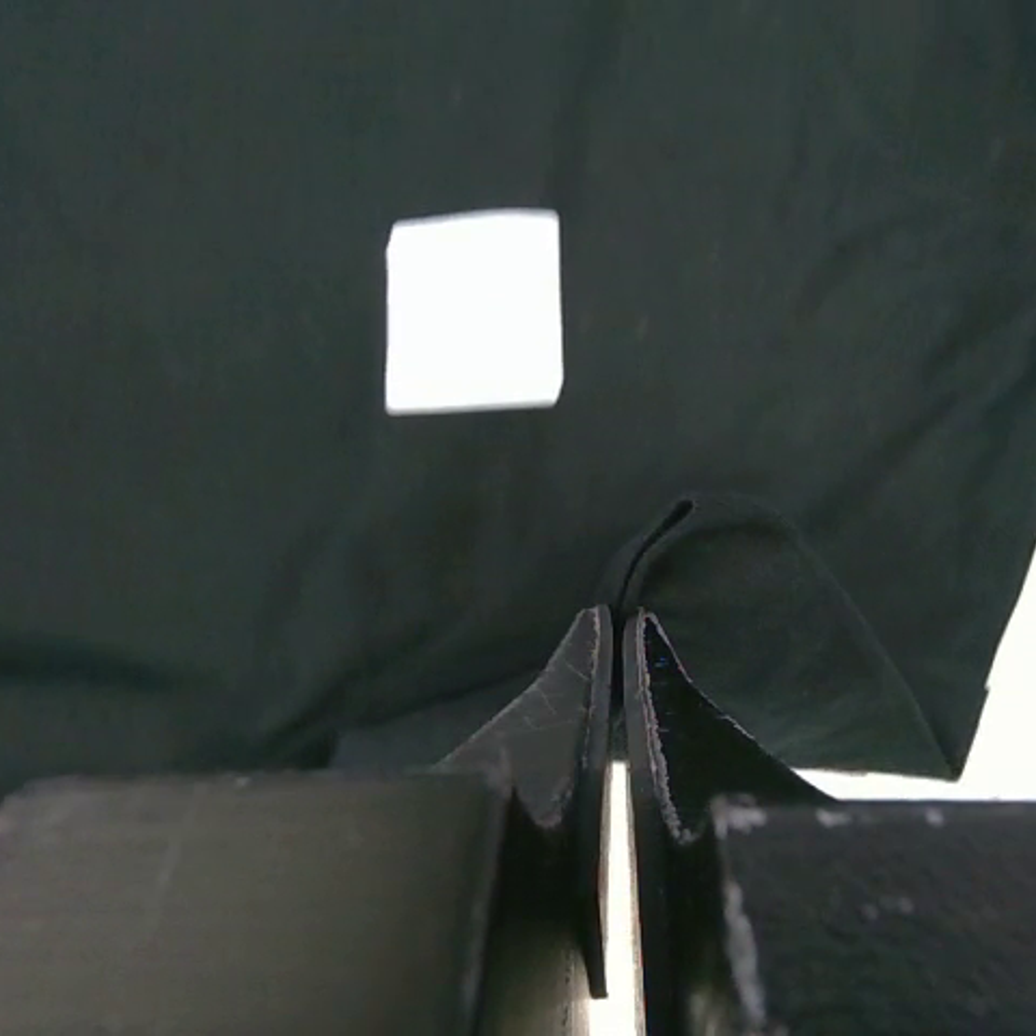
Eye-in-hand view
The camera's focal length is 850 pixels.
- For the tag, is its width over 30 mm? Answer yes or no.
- Yes
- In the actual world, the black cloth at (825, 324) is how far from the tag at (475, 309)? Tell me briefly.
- Close to 99 mm.
